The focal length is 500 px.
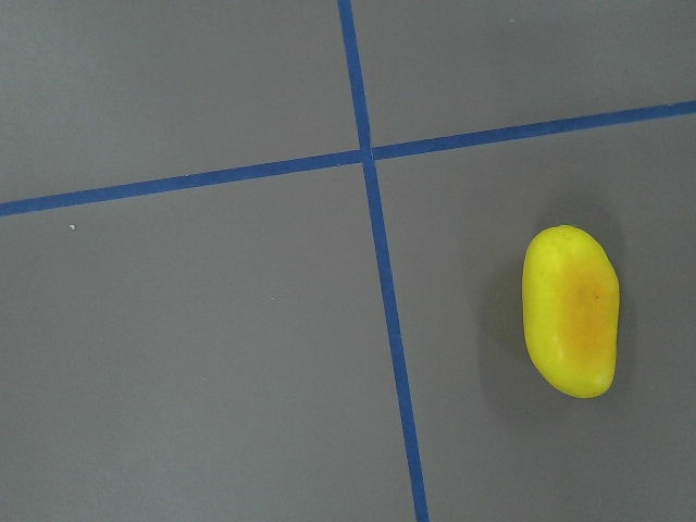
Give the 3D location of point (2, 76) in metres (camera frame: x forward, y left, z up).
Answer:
(0.381, 0.262, 0.142)

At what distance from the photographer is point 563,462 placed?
1.280 feet

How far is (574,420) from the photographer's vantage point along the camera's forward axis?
1.274ft

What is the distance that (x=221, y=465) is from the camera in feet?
1.29

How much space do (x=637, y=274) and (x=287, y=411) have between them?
287mm

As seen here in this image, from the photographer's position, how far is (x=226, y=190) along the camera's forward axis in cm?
38.2

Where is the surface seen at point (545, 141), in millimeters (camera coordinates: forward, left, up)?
(377, -147, 91)

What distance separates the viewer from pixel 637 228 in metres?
0.38

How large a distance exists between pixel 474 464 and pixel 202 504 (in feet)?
0.70

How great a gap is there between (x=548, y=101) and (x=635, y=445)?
271 millimetres

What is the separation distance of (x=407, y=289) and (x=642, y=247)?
0.590ft

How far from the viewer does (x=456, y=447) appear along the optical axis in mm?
391

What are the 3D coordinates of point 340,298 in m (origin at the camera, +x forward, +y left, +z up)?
(0.385, 0.005, -0.027)

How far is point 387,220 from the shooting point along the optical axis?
382 mm

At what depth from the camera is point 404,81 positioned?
37.6 centimetres

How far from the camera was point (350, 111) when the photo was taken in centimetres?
37.8

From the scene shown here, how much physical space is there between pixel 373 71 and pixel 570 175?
16.7 centimetres

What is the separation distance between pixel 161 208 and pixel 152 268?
46 mm
